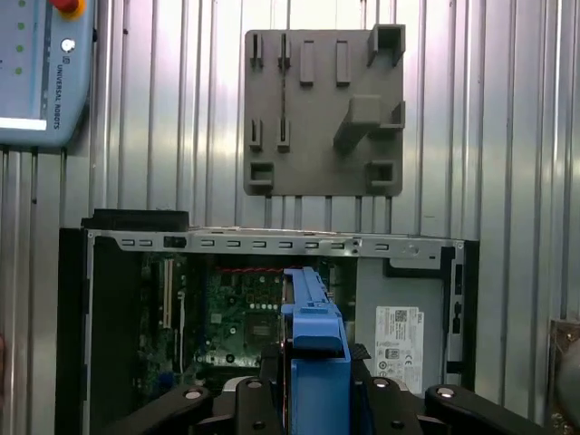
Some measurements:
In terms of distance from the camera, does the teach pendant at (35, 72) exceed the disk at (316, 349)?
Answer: Yes.
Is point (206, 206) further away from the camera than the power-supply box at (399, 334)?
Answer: Yes.
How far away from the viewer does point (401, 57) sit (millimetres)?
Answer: Around 472 mm.
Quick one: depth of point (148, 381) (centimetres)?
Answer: Around 46.0 cm.
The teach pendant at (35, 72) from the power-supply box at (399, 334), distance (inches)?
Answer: Around 20.6 in.
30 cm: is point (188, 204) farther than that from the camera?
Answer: Yes.
